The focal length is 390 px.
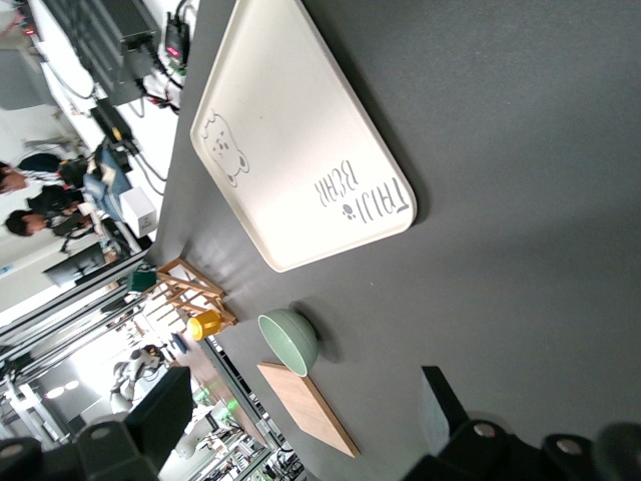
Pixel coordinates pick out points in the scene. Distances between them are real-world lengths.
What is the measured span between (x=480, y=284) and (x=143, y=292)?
1084mm

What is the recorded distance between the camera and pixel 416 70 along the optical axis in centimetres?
27.9

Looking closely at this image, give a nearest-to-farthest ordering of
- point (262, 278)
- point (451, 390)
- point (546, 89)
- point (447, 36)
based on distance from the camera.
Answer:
point (451, 390) < point (546, 89) < point (447, 36) < point (262, 278)

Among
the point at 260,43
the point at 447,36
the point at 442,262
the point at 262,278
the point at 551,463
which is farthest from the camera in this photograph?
the point at 262,278

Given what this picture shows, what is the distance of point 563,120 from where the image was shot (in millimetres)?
224

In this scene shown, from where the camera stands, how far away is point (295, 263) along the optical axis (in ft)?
1.96

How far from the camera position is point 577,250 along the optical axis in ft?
0.85

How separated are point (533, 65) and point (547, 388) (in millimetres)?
276

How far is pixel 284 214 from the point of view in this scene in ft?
1.77

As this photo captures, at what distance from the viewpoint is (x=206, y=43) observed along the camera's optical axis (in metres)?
0.47

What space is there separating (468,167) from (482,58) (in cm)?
7.7

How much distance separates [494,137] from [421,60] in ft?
0.24

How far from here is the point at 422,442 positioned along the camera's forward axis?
60.4cm

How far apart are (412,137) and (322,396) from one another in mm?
710

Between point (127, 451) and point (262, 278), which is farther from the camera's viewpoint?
point (262, 278)

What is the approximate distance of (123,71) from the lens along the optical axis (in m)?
0.60

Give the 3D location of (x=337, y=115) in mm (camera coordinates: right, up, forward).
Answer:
(12, 117, 359)

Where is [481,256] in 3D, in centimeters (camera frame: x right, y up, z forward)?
(13.1, -1.2, 32.3)

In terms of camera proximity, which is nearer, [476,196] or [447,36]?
[447,36]

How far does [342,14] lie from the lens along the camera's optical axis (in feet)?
0.99

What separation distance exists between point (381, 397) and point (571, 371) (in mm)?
365

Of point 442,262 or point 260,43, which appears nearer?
point 442,262

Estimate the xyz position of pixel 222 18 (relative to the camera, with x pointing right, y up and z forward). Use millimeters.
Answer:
(-110, 243, 418)
